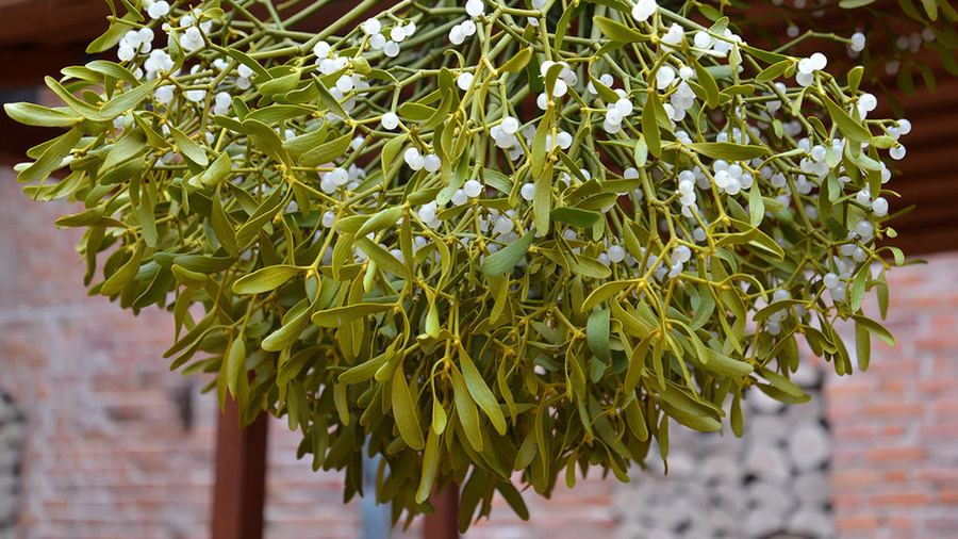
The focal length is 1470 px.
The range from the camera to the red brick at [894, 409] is 4.92 m.
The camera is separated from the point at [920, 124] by 2.56 m.
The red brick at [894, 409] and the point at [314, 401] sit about 3.38 m from each other.
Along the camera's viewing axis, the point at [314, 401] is 1.95 m out.
